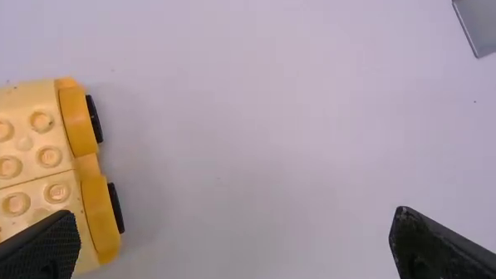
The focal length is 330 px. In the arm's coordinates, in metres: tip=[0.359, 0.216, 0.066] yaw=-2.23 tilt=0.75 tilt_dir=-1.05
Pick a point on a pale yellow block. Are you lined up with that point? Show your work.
Pale yellow block: pixel (18, 118)
Spot straight below the gripper: (174, 206)
Offset right in the image ≈ -0.076 m
Offset up in the image ≈ 0.041 m
Image right, in the arm's axes = (cos(yaw), sin(yaw)) = (cos(-2.23), sin(-2.23)) = (-0.612, -0.790)
Image up, in the arm's axes = (-sin(yaw), cos(yaw)) = (0.790, -0.612)
Move = offset right × image right + offset up × image up = -0.076 × (-0.612, -0.790) + 0.041 × (0.790, -0.612) = (0.079, 0.035) m
New position = tip + move = (0.359, 0.216) + (0.079, 0.035) = (0.438, 0.251) m
Distance to move = √(0.079² + 0.035²) = 0.086 m
Lined up (within 0.02 m)? 0.086 ≥ 0.02, so no
